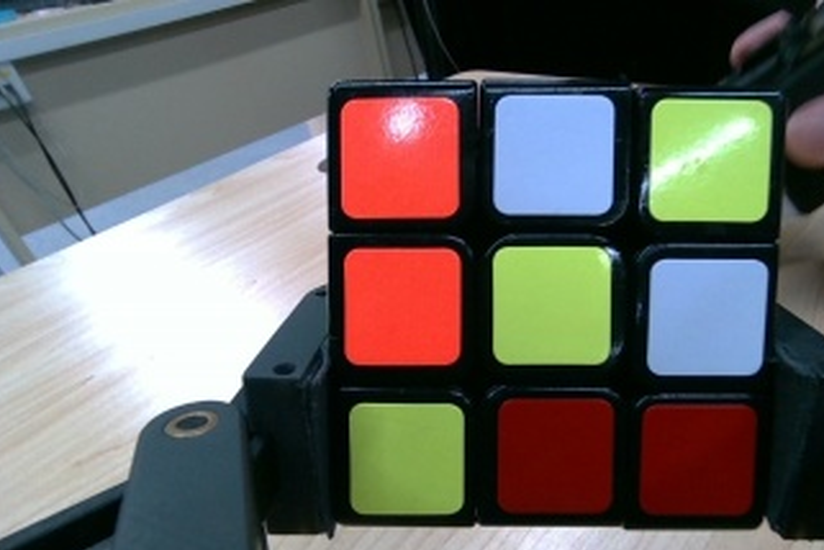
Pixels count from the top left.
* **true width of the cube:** 6cm
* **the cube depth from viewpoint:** 8cm
